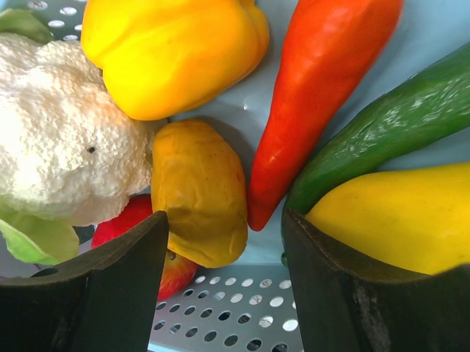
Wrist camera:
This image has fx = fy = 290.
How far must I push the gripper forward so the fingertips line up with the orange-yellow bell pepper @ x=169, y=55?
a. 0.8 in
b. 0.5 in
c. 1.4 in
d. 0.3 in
c
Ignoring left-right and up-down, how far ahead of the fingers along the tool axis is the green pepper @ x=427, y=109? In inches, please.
0.4 in.
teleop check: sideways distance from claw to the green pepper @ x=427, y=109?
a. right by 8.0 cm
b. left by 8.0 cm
a
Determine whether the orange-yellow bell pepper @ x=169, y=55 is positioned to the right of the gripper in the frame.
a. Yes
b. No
b
